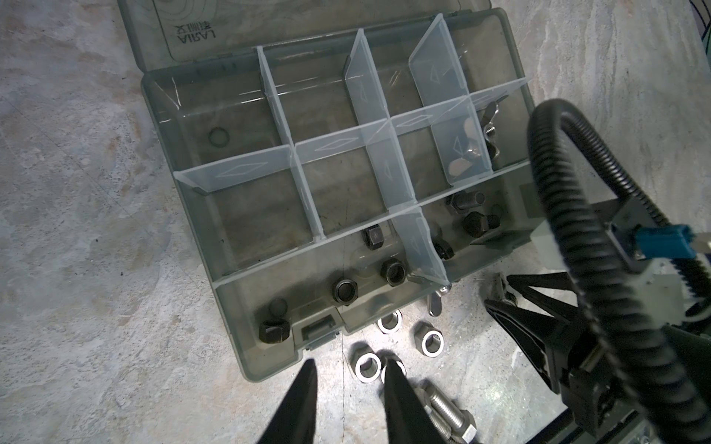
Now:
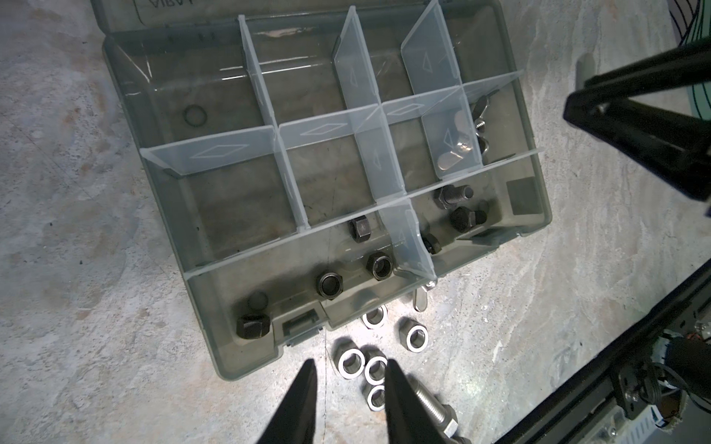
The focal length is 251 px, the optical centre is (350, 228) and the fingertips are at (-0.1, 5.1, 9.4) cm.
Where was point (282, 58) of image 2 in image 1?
[296, 80]
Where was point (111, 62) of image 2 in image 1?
[148, 96]
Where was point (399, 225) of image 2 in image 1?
[410, 232]
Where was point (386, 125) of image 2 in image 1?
[395, 137]
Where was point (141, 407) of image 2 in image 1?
[174, 407]
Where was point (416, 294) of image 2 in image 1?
[430, 299]
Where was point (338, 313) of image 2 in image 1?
[354, 318]
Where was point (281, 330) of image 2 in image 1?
[300, 334]
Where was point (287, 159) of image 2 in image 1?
[302, 173]
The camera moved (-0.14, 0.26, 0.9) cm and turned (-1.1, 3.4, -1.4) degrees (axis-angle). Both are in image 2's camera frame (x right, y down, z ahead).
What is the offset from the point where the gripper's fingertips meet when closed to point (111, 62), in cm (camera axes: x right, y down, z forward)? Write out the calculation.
In image 1: (148, 96)
Lens distortion: small
Without the rotation = (148, 96) rotated by (1.1, -3.4, 1.4) degrees = (123, 77)
Parallax in y = 77 − 62 = 15 px
Pixels from centre = 77 − 228 = -151 px
Depth = (focal length × move down − pixels from centre × move ahead) ÷ parallax = (251 × 0.26 − (-151) × 0.9) ÷ 15 = (65.26 − (-135.9)) ÷ 15 = 201.16 ÷ 15 = 13.4 cm
Right of the camera ≈ -12.8 cm
Down from the camera ≈ -8.3 cm
Offset = (right, down, depth) − fingertips = (-12.8, -8.3, 13.4) − (-0.1, 5.1, 9.4) = (-12.7, -13.4, 4.0) cm
Would the fingertips close on that exact spot? no
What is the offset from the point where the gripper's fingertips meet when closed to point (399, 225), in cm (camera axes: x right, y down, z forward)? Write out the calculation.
In image 1: (410, 232)
Lens distortion: small
Without the rotation = (410, 232) rotated by (1.1, -3.4, 1.4) degrees = (394, 228)
Parallax in x = 394 − 399 = -5 px, too small to triangulate
Estimated depth ≈ 20.3 cm
Right of the camera = (x − centre x) × depth ÷ focal length = (399 − 350) × 20.3 ÷ 251 = 4.0 cm
Down from the camera = (y − centre y) × depth ÷ focal length = (225 − 228) × 20.3 ÷ 251 = -0.2 cm
Offset = (right, down, depth) − fingertips = (4.0, -0.2, 20.3) − (-0.1, 5.1, 9.4) = (4.1, -5.3, 10.9) cm
Would the fingertips close on that exact spot? no
